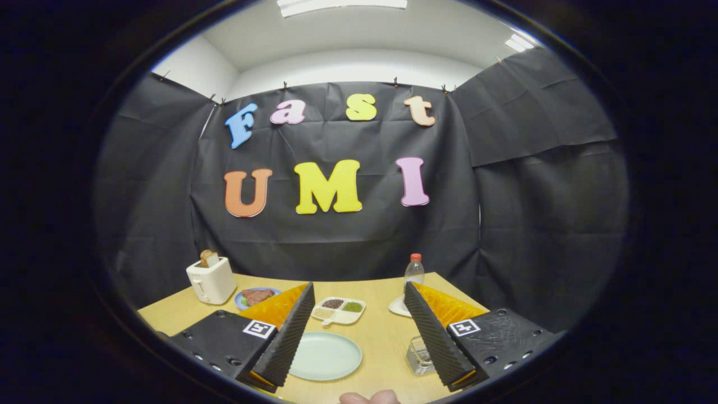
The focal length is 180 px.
farther object (the red cap at 416,257 | pixel 428,166):
Pixel 428,166
Euclidean the light wooden table at 387,336–the red cap at 416,257:
284 millimeters
the white divided dish at 339,310 distance from viewpoint:
489 millimeters
camera depth of pixel 359,93:
955 millimeters
Euclidean distance pixel 428,166 to the small white saucer at 397,307:
828 millimeters
the light wooden table at 387,336 z-depth:
353 millimeters
distance camera to the small white saucer at 397,307:
503 millimeters
pixel 262,297 distance from the white divided dish at 339,310:
285 millimeters
